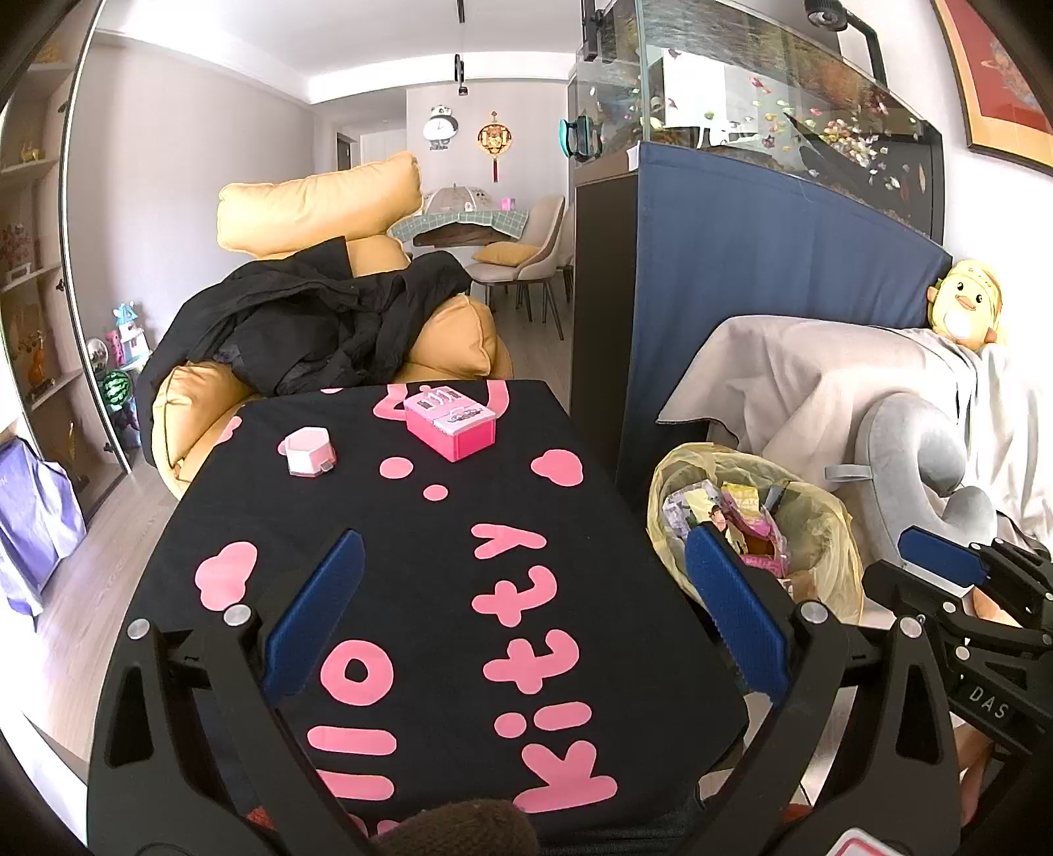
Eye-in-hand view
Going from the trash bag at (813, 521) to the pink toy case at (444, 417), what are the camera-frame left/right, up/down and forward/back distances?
left: 0.438 m / up: 0.122 m / forward: 0.118 m
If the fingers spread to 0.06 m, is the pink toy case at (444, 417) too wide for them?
yes
